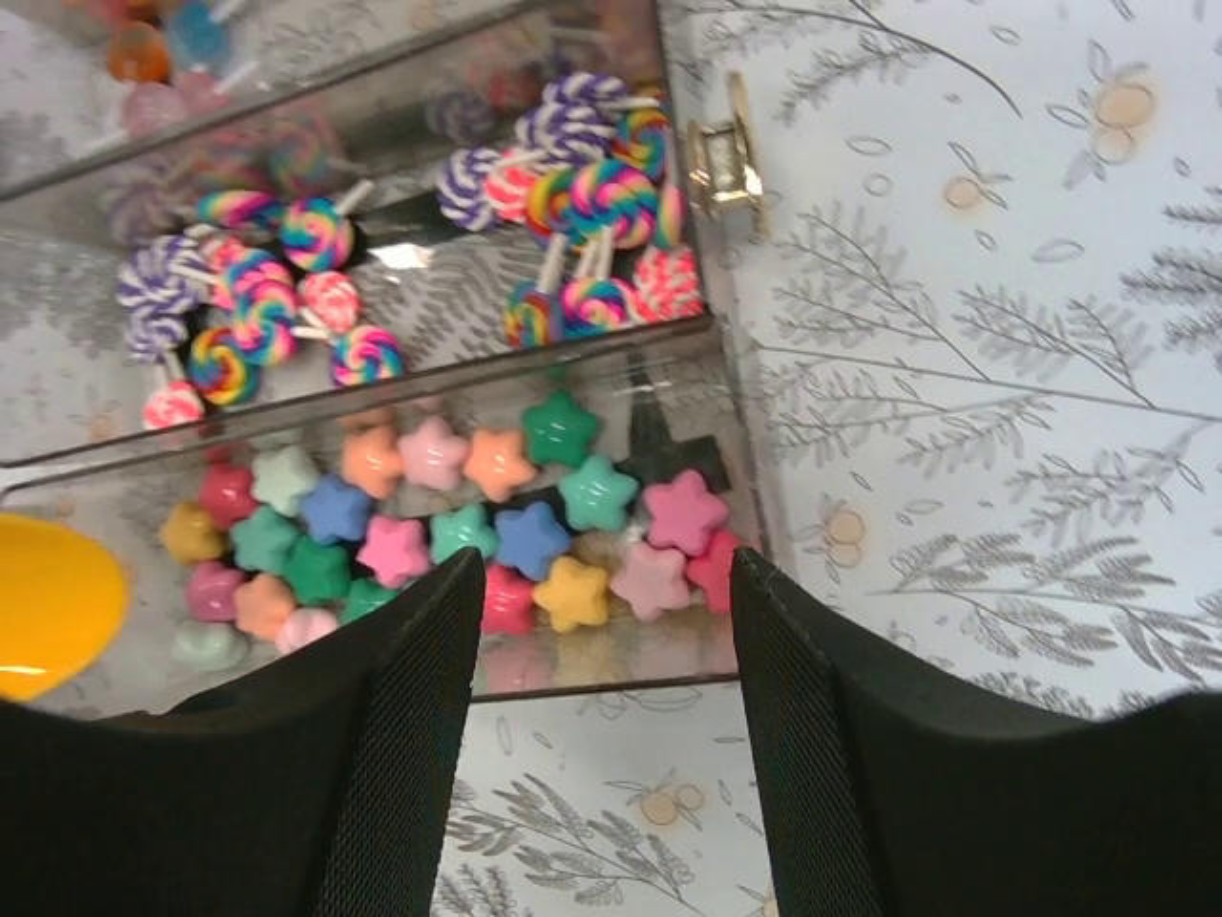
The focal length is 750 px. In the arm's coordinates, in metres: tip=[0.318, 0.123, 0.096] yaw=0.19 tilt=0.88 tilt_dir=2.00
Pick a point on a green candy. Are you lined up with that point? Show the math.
Green candy: pixel (562, 430)
Going straight down, the gripper lands at: (676, 527)
Error right in the picture: about -0.034 m
Error up in the picture: about 0.028 m
Picture right, in the arm's axes = (cos(yaw), sin(yaw)) = (cos(0.19), sin(0.19)) = (0.982, 0.189)
Picture up, in the arm's axes = (-sin(yaw), cos(yaw)) = (-0.189, 0.982)
Move = error right * picture right + error up * picture up = -0.034 * (0.982, 0.189) + 0.028 * (-0.189, 0.982) = (-0.039, 0.021) m
Target = tip + move = (0.318, 0.123) + (-0.039, 0.021) = (0.279, 0.144) m
Distance to move = sqrt((-0.039)^2 + 0.021^2) = 0.044 m
Lined up (within 0.02 m)? 0.044 >= 0.02, so no
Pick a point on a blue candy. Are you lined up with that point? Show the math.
Blue candy: pixel (531, 535)
Going straight down, the gripper lands at: (676, 527)
Error right in the picture: about -0.044 m
Error up in the picture: about -0.004 m
Picture right, in the arm's axes = (cos(yaw), sin(yaw)) = (cos(0.19), sin(0.19)) = (0.982, 0.189)
Picture up, in the arm's axes = (-sin(yaw), cos(yaw)) = (-0.189, 0.982)
Move = error right * picture right + error up * picture up = -0.044 * (0.982, 0.189) + (-0.004) * (-0.189, 0.982) = (-0.042, -0.012) m
Target = tip + move = (0.318, 0.123) + (-0.042, -0.012) = (0.276, 0.111) m
Distance to move = sqrt((-0.042)^2 + (-0.012)^2) = 0.044 m
Lined up (within 0.02 m)? 0.044 >= 0.02, so no
